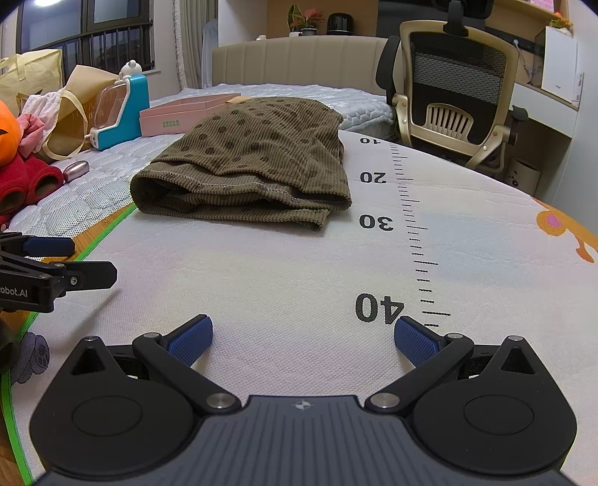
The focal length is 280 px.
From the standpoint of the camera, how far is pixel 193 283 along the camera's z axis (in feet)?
0.59

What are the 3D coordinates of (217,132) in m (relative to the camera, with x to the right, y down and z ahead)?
(-0.095, -0.132, 0.276)

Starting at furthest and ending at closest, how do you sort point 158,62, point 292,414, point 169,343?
1. point 158,62
2. point 169,343
3. point 292,414

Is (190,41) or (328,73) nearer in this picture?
(328,73)

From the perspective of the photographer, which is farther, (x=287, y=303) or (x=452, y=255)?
(x=452, y=255)

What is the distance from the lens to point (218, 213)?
242 mm

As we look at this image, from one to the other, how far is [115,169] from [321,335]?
0.46 m

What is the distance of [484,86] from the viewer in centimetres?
71.4

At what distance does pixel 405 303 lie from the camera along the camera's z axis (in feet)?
0.55

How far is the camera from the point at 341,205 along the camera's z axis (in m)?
0.24

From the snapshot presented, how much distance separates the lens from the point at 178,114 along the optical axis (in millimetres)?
514

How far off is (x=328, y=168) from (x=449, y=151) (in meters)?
0.91

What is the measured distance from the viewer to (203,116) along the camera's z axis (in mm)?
509

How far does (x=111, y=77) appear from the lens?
51.5 cm

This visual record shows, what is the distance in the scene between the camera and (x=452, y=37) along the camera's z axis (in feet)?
2.09

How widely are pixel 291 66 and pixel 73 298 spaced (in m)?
1.71

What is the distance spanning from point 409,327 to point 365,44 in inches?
60.68

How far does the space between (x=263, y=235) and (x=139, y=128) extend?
22.81 inches

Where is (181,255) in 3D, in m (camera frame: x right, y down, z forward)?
(-0.095, 0.003, 0.202)

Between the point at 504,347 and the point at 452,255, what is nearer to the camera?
the point at 504,347

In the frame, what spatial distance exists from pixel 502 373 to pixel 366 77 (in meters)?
1.54

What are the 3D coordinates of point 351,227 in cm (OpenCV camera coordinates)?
(4.1, -2.2, 23.4)

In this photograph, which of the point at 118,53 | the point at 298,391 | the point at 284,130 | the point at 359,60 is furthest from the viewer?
the point at 118,53
